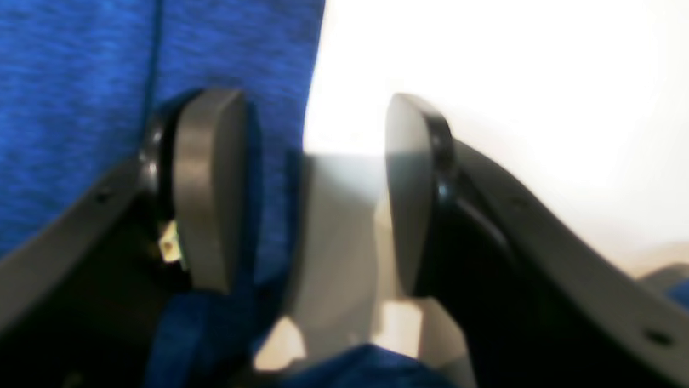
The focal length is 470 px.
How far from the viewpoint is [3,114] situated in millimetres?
102

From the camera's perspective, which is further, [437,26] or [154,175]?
[437,26]

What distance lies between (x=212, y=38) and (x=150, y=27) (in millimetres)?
16

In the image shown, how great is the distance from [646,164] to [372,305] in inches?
3.18

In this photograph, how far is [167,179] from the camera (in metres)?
0.08

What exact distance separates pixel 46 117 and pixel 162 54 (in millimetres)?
31

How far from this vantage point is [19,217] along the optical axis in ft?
0.34

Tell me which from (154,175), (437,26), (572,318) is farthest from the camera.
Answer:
(437,26)

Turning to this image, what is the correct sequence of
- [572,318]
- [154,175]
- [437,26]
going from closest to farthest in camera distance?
1. [572,318]
2. [154,175]
3. [437,26]

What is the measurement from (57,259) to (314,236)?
70mm

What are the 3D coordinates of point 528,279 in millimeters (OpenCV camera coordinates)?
(25, 12, 68)

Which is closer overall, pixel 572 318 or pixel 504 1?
pixel 572 318

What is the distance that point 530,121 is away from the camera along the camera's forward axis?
0.12m

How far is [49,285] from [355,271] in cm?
8.1

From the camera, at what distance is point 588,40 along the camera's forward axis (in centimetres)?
12.2

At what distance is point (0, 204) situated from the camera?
0.10 m

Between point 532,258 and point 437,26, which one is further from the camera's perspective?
point 437,26

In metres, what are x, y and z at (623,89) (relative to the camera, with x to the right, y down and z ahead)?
(0.071, -0.027, 0.124)

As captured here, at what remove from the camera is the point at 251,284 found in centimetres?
10.9

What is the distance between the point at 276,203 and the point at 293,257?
1.6 centimetres

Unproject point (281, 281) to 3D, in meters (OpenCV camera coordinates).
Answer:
(-0.016, 0.022, 0.119)

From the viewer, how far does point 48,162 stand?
103 mm

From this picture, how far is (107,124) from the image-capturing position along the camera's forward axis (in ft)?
0.36
